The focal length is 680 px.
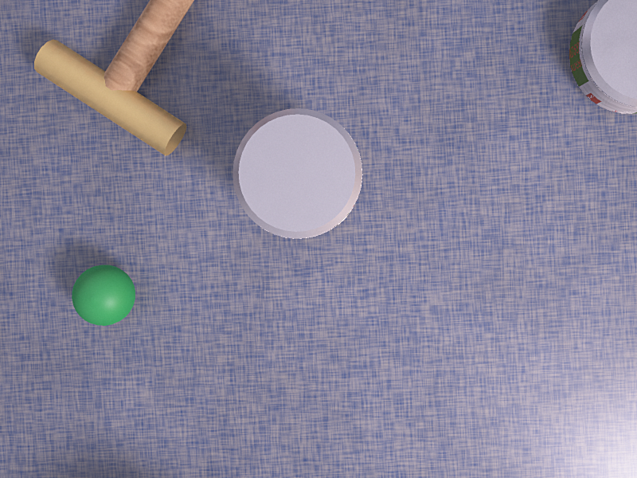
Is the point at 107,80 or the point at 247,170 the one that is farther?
the point at 107,80

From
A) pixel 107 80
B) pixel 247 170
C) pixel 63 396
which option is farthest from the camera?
pixel 63 396

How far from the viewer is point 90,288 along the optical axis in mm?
459

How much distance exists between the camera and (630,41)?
447mm

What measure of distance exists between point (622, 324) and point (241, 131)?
1.007 feet

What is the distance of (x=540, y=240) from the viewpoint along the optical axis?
1.598 ft

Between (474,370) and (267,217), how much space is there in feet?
0.68

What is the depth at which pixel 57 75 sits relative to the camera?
1.551 ft

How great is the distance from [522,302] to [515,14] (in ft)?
0.67

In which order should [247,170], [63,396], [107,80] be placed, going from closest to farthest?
[247,170] → [107,80] → [63,396]

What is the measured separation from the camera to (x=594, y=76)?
451 millimetres

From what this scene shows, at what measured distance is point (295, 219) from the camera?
383mm

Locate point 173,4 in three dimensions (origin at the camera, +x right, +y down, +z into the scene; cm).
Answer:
(-10.0, -16.2, 46.9)

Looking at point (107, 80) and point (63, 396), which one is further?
point (63, 396)

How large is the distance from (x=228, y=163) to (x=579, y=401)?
0.31m

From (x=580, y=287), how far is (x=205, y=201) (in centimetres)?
27.7

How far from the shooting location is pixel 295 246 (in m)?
0.49

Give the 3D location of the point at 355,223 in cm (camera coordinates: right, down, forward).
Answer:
(2.7, -1.1, 49.2)

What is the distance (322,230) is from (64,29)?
264mm

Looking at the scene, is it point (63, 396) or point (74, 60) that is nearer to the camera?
point (74, 60)

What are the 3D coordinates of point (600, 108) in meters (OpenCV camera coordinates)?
(0.201, -0.093, 0.483)

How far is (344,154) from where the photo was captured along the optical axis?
0.38 meters

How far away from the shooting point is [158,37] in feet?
1.55
